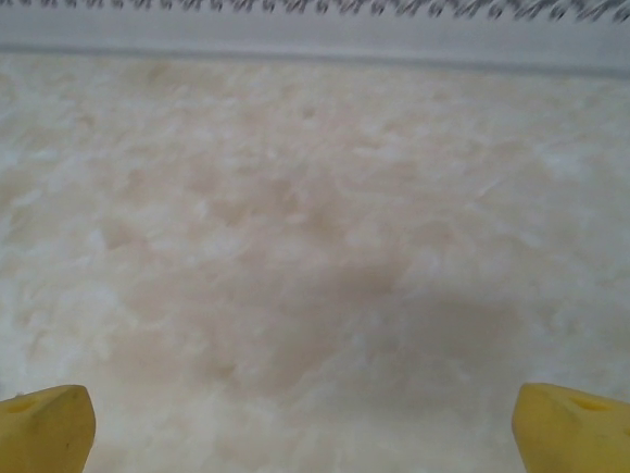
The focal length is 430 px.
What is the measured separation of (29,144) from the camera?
0.41 metres

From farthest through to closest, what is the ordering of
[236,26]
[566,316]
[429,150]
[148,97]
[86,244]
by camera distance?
[236,26] → [148,97] → [429,150] → [86,244] → [566,316]

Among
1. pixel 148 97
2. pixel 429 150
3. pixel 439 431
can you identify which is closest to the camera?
pixel 439 431

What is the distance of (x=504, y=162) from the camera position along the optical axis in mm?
372

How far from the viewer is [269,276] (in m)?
0.31

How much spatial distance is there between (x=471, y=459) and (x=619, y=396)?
99mm

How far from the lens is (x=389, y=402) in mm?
255

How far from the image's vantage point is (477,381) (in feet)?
0.86

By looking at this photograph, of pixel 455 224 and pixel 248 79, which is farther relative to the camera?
pixel 248 79

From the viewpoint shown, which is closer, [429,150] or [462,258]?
[462,258]

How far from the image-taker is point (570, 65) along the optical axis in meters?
0.47

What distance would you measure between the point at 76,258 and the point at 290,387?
0.646 feet

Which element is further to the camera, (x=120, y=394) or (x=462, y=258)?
(x=462, y=258)

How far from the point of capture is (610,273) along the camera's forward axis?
0.997 ft

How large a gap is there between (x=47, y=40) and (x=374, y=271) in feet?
1.66

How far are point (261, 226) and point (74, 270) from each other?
0.15 meters

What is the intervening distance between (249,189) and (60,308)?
0.553 ft

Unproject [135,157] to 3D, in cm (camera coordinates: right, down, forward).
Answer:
(-16.7, -7.3, 39.1)

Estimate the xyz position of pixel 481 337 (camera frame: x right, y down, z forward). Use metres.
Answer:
(0.108, 0.065, 0.278)

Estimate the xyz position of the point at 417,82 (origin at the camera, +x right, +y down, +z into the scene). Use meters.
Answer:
(0.105, -0.159, 0.445)

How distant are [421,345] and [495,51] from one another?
1.176ft

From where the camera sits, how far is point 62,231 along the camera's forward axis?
1.119 feet

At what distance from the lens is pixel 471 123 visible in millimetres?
404
